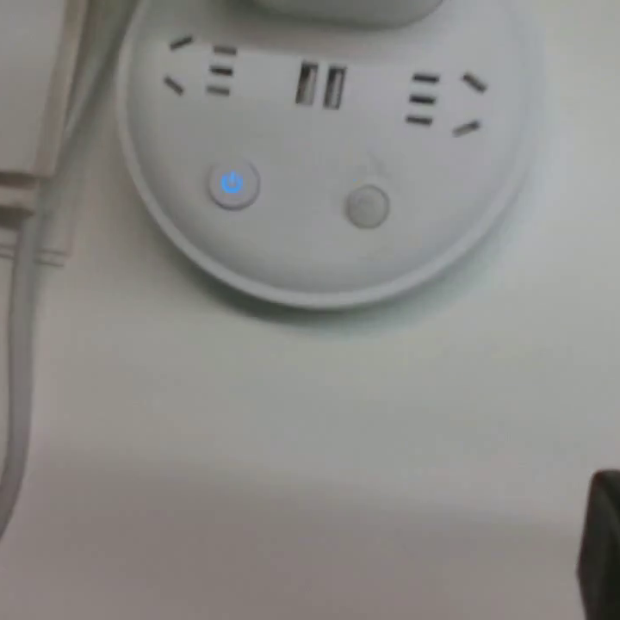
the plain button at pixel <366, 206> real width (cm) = 1.3
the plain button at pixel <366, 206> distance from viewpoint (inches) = 9.3
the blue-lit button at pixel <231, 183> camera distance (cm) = 24.0
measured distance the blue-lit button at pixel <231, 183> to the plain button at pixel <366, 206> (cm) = 4.2
